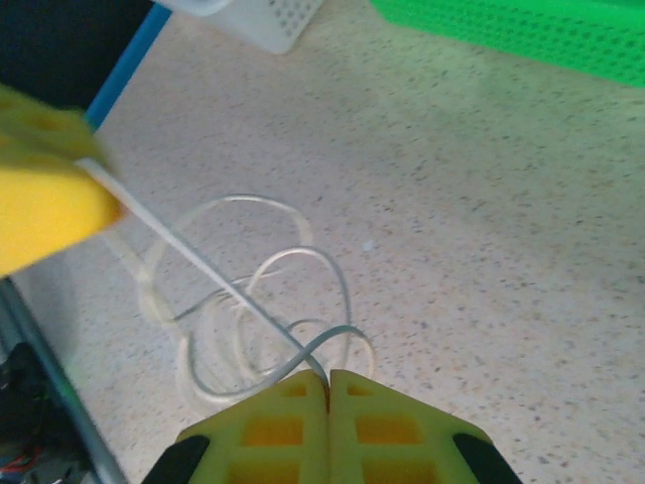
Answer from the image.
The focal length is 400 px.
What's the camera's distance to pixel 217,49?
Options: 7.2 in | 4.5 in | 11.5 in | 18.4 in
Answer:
18.4 in
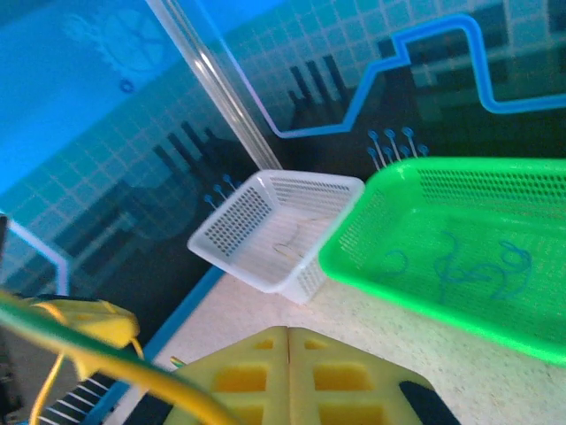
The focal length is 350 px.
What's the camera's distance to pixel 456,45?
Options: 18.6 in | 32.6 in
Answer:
18.6 in
